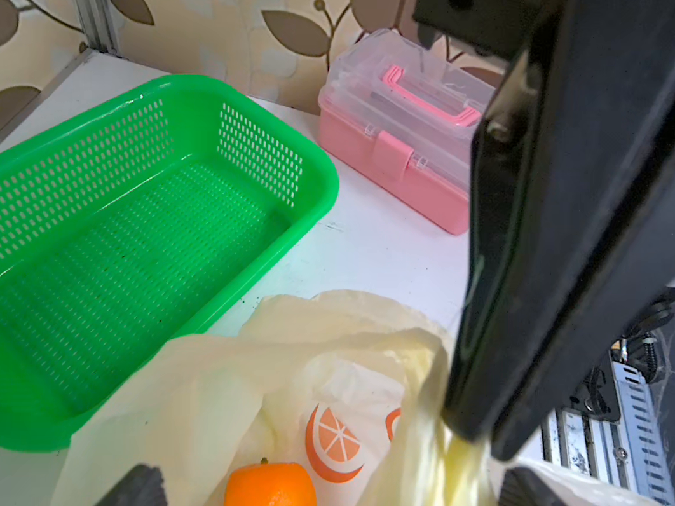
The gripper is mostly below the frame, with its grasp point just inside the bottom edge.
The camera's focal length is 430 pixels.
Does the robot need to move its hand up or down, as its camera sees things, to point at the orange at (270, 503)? down
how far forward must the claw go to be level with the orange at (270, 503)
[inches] 5.6
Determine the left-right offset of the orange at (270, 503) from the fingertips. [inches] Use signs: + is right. -1.9
